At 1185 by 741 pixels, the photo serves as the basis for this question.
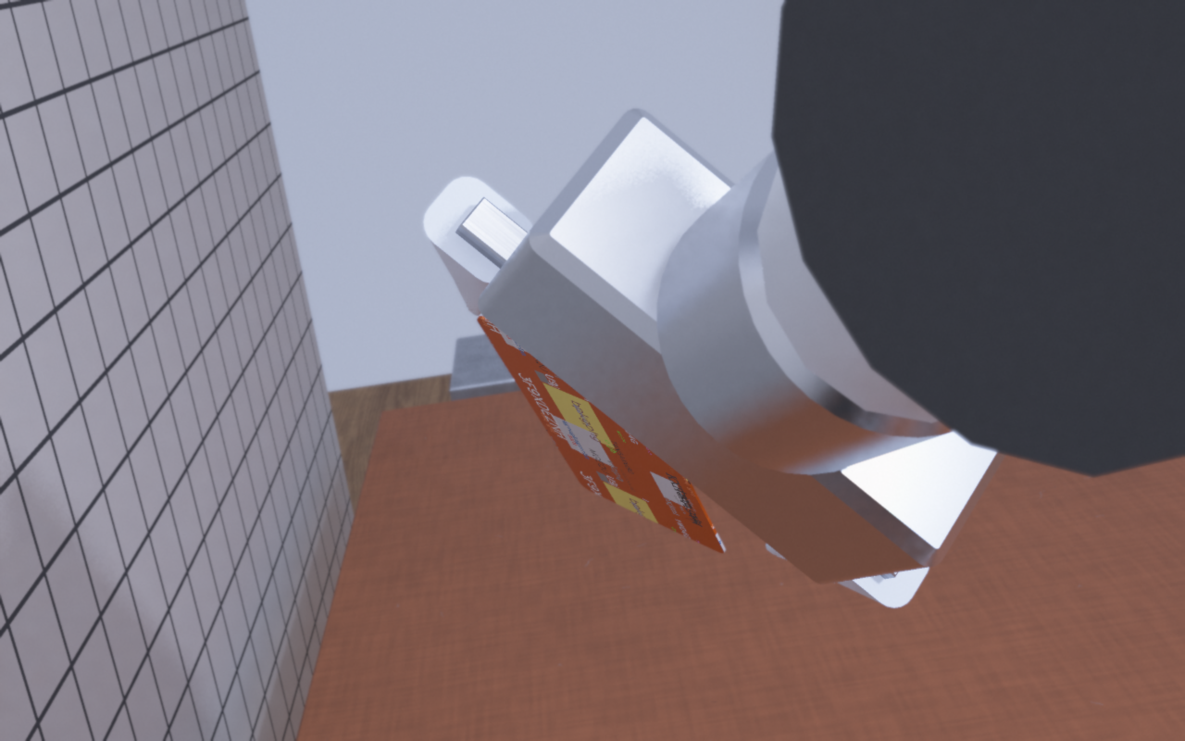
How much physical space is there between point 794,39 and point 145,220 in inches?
27.56

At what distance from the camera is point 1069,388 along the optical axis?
140 millimetres

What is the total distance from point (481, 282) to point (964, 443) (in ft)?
0.37

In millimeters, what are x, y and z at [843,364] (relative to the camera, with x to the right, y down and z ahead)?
(37, -1, 206)

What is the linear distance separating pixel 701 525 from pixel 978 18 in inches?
10.37

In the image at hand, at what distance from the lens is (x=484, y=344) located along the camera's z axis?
9.456ft

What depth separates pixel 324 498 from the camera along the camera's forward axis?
3.917ft

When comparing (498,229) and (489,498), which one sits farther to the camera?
(489,498)

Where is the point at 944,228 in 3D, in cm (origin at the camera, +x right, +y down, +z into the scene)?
(3.7, -1.5, 14.6)

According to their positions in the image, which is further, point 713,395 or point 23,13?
point 23,13

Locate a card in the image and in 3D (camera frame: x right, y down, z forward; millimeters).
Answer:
(604, 448), at (3, 22, 384)

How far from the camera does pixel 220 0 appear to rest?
1.08 meters

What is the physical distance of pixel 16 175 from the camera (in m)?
0.61

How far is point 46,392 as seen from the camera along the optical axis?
61.1 centimetres

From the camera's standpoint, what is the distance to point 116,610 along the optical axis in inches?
25.82

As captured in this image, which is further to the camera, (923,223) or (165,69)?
(165,69)

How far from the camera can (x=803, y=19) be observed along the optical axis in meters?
0.15

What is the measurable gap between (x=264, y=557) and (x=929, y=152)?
863mm
